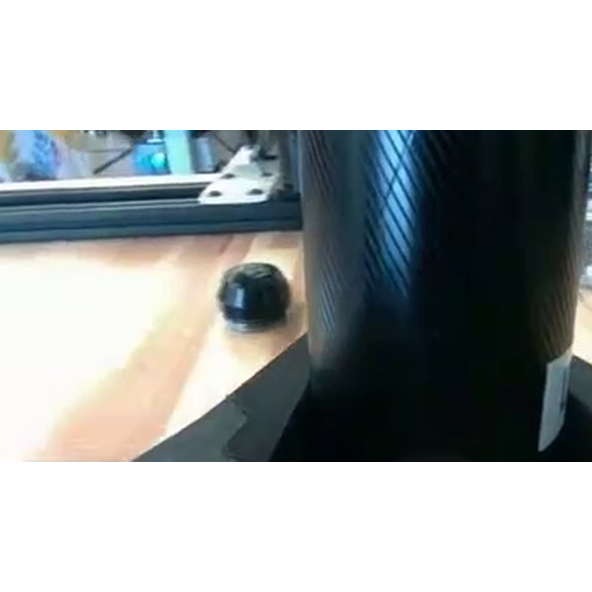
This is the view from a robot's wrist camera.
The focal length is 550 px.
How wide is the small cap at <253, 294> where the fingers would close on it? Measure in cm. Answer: 3.5cm
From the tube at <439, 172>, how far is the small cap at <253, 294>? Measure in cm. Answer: 21.5cm
